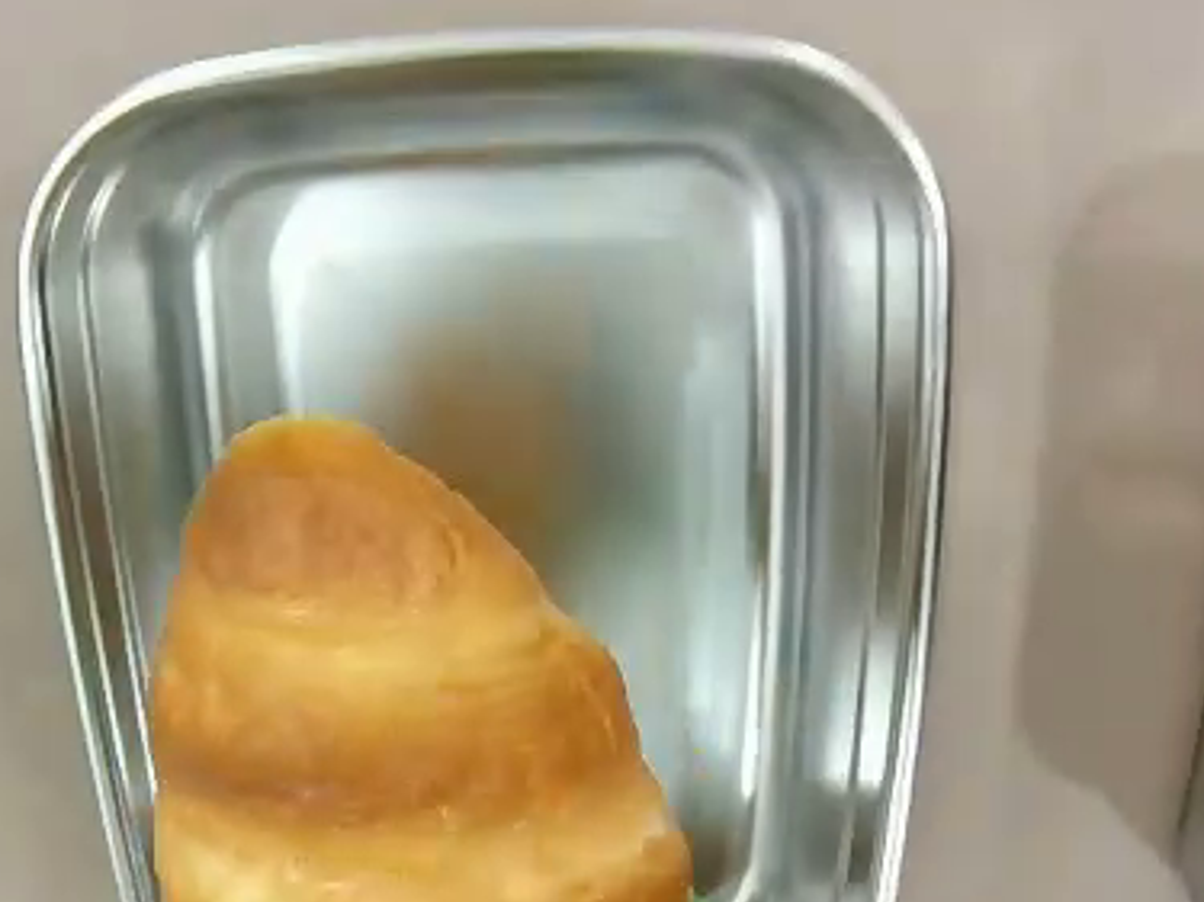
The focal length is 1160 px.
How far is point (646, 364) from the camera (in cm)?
20.1
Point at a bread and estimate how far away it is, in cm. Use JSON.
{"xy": [418, 845], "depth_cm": 9.7}
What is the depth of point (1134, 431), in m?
0.204
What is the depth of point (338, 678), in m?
0.096
